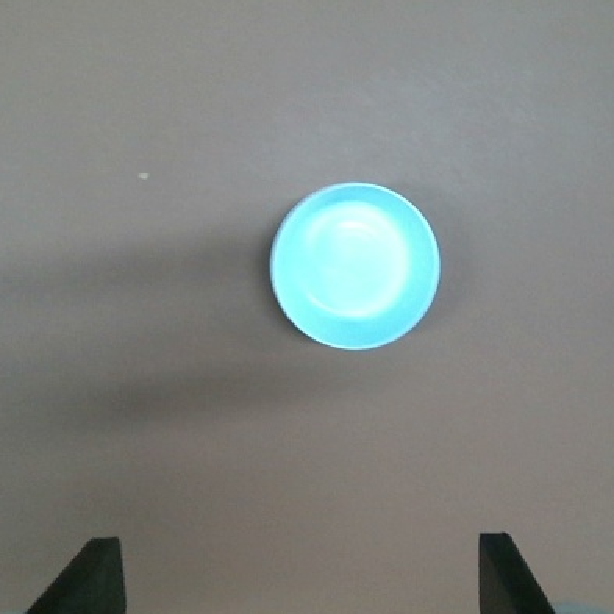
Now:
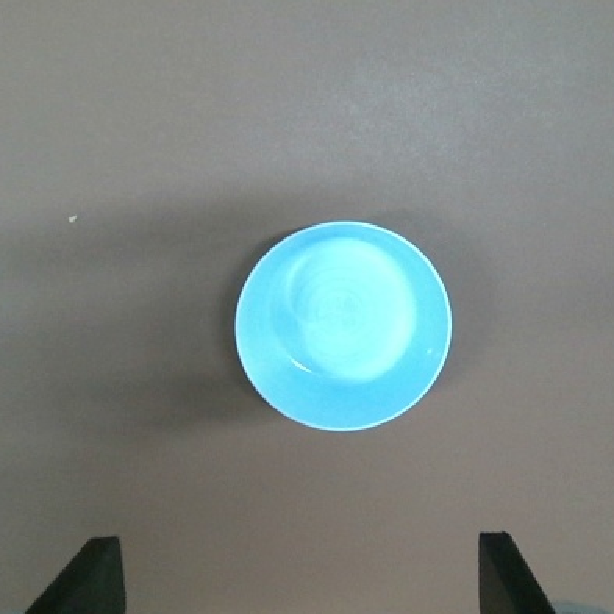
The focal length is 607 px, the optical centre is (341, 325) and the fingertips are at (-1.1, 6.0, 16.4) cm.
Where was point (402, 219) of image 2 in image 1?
[402, 189]
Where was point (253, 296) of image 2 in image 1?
[284, 243]
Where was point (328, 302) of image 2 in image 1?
[341, 254]
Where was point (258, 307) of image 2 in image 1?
[286, 253]
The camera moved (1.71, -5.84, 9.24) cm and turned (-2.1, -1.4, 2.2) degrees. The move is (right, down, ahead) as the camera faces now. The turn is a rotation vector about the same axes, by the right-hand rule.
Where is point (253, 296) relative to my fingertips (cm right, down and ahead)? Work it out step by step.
Same point in image 1: (284, 243)
Lens distortion: small
Corrected for the turn = (284, 243) rotated by (2.1, 1.4, -2.2) degrees = (295, 222)
Disparity in y = 222 - 296 = -74 px
Pixels from centre = 222 - 325 = -103 px
Depth = (focal length × move down - pixels from centre × move ahead) / disparity = (607 × (-5.84) - (-103) × 9.24) / (-74) = (-3544.88 - (-951.72)) / (-74) = -2593.16 / (-74) = 35.0 cm
Right of the camera = (x - centre x) × depth / focal length = (253 - 341) × 35.0 / 607 = -5.1 cm
Down from the camera = (y - centre y) × depth / focal length = (296 - 325) × 35.0 / 607 = -1.7 cm
Offset = (right, down, depth) - fingertips = (-5.1, -1.7, 35.0) - (-1.1, 6.0, 16.4) = (-4.0, -7.7, 18.6) cm
Between the fingers? no
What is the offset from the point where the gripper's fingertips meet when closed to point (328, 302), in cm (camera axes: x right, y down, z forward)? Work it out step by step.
Same point in image 1: (341, 254)
Lens distortion: small
Corrected for the turn = (341, 254) rotated by (2.1, 1.4, -2.2) degrees = (353, 231)
Disparity in y = 231 - 302 = -71 px
Pixels from centre = 231 - 325 = -94 px
Depth = (focal length × move down - pixels from centre × move ahead) / disparity = (607 × (-5.84) - (-94) × 9.24) / (-71) = (-3544.88 - (-868.56)) / (-71) = -2676.32 / (-71) = 37.7 cm
Right of the camera = (x - centre x) × depth / focal length = (328 - 341) × 37.7 / 607 = -0.8 cm
Down from the camera = (y - centre y) × depth / focal length = (302 - 325) × 37.7 / 607 = -1.4 cm
Offset = (right, down, depth) - fingertips = (-0.8, -1.4, 37.7) - (-1.1, 6.0, 16.4) = (0.3, -7.4, 21.3) cm
Between the fingers? no
